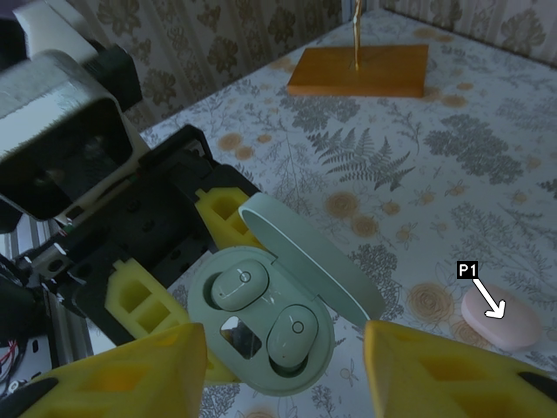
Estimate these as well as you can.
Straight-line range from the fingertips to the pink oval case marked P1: 0.264 meters.
